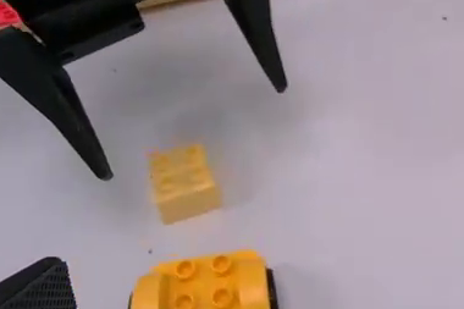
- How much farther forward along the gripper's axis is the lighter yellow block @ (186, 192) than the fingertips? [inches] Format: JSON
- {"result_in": 5.2}
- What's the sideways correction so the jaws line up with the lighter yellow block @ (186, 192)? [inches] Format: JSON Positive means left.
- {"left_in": 2.3}
